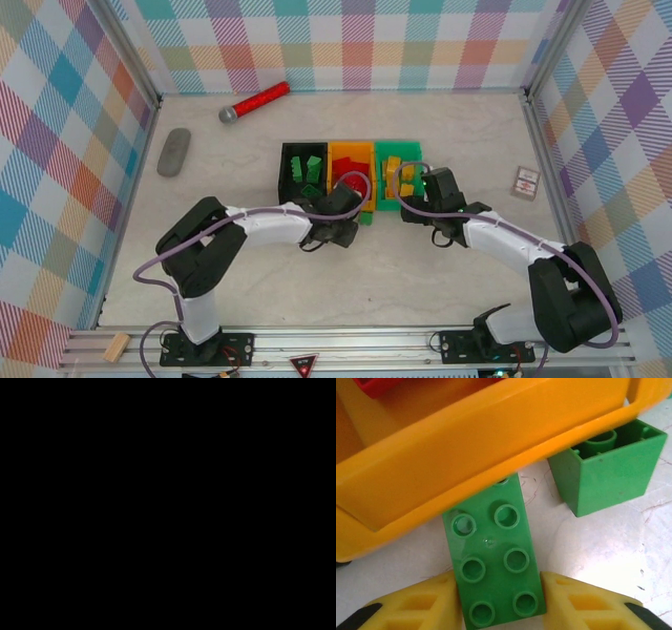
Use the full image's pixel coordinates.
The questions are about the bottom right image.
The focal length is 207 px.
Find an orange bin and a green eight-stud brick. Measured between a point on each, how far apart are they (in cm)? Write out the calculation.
Orange bin: pixel (467, 447), depth: about 5.8 cm
Green eight-stud brick: pixel (494, 557), depth: about 7.7 cm
Offset across the image: about 3.7 cm
Depth offset = 7.7 - 5.8 = 1.9 cm
Total distance = sqrt(offset across the image^2 + depth offset^2) = sqrt(3.7^2 + 1.9^2) = 4.2 cm
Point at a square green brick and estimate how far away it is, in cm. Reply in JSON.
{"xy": [603, 467], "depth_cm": 7.2}
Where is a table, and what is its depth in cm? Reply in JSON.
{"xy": [609, 552], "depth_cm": 9.9}
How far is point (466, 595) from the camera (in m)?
0.08
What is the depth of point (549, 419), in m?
0.06
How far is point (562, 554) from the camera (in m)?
0.10
